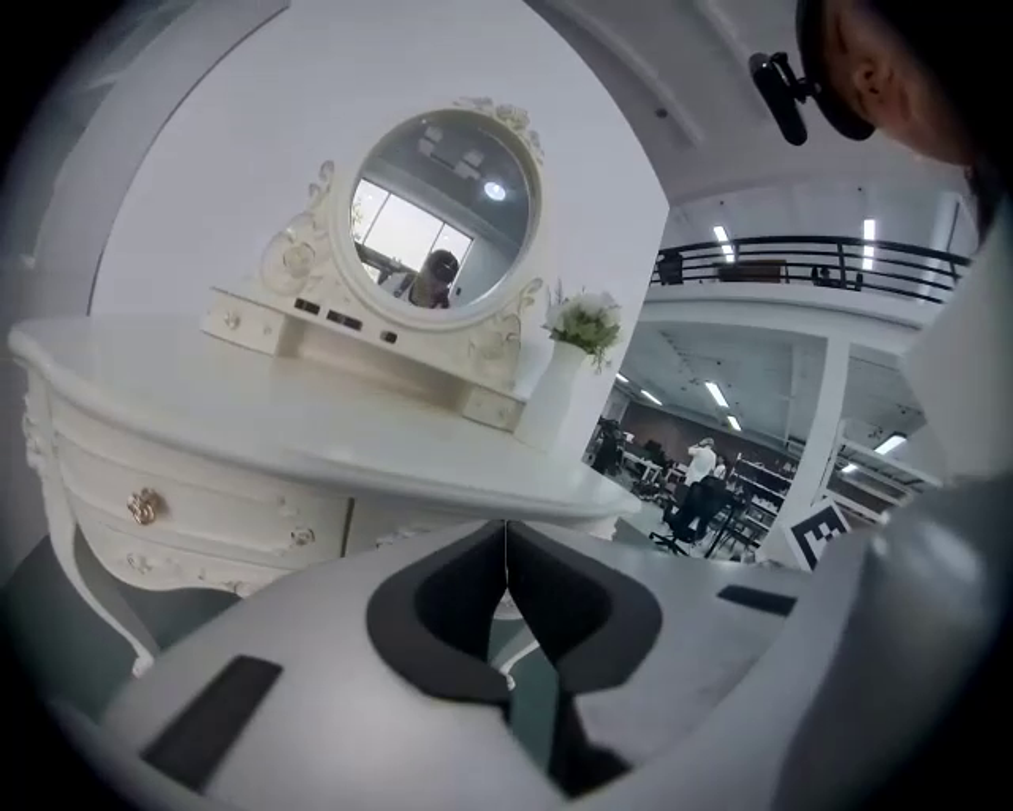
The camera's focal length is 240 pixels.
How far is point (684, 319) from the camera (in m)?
2.34
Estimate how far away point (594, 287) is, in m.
0.75
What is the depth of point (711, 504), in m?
1.89
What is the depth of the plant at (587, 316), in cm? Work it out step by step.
True size ≈ 12.2 cm
Endpoints: (568, 343), (603, 294)
Size in the image = √((603 - 568)² + (343 - 294)²) = 60 px
Distance from the camera = focal length · true size / size in the image = 240 · 12.2 / 60 = 48.8 cm
